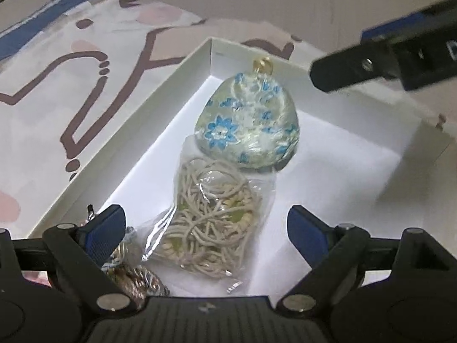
Input: What's the grasp width for the blue floral pouch? Reply in plain English.
Output: About 9.1 cm, judging by the image.
